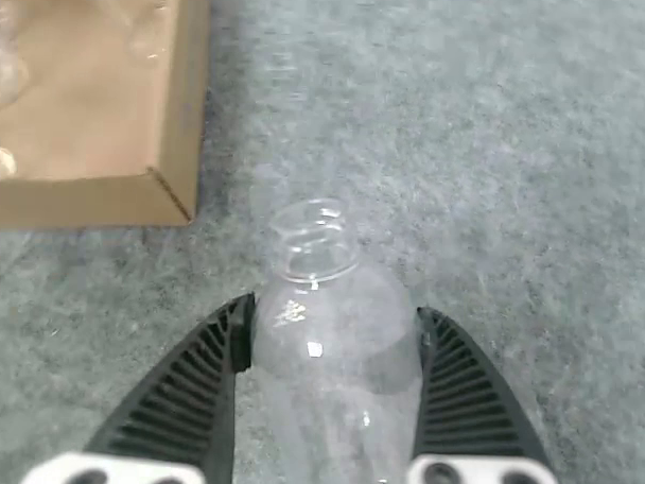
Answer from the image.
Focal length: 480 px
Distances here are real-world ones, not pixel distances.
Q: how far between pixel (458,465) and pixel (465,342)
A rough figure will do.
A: 0.04m
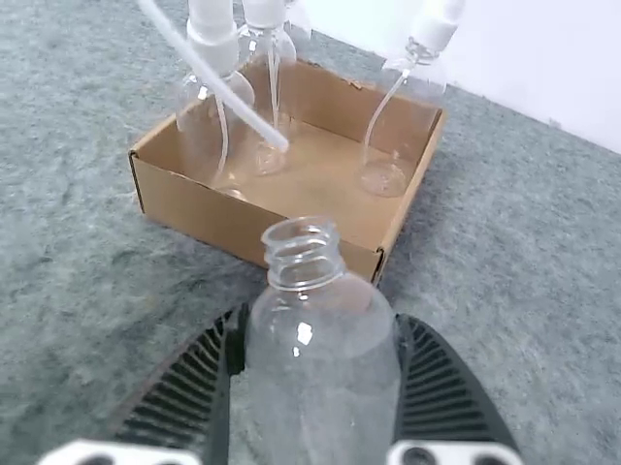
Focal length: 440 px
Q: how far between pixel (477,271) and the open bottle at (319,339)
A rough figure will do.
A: 0.20m
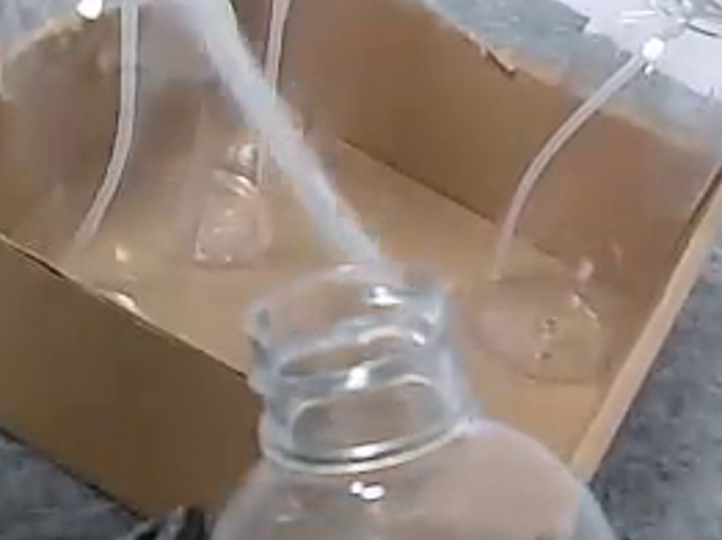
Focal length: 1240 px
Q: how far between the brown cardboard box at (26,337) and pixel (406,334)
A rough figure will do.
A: 0.13m
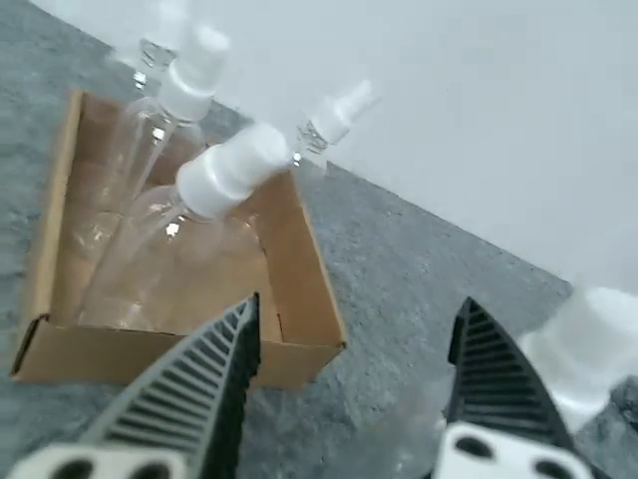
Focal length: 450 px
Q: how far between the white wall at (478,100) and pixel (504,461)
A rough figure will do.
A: 0.49m
